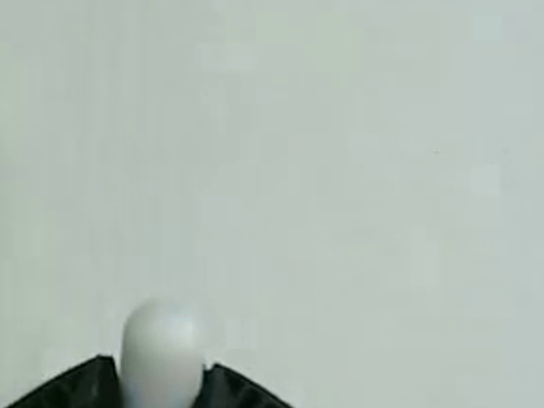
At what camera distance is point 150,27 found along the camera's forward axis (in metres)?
0.240

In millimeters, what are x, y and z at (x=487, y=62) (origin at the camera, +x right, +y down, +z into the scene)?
(61, -40, 258)

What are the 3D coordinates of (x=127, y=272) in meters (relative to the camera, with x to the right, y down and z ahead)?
(-0.039, 0.019, 0.233)

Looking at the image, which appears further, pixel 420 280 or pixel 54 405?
pixel 420 280

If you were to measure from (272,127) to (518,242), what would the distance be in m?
0.078

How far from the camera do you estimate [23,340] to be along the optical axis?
0.227 m

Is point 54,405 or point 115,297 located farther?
point 115,297

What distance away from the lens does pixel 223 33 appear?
0.797 feet

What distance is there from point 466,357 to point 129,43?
0.423 feet

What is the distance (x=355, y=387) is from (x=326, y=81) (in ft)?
0.283

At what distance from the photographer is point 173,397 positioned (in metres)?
0.128

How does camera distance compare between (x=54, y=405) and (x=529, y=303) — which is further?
(x=529, y=303)

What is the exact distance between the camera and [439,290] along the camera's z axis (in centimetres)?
24.9

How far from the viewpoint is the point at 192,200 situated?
0.778ft

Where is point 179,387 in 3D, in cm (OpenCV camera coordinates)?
(-1.4, 2.8, 12.8)

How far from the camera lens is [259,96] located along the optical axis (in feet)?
0.799

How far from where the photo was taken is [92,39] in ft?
0.777

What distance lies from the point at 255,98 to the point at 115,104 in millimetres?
39

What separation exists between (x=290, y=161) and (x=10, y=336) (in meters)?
0.091

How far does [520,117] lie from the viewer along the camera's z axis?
25.9 cm

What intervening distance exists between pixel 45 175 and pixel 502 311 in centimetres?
13.4
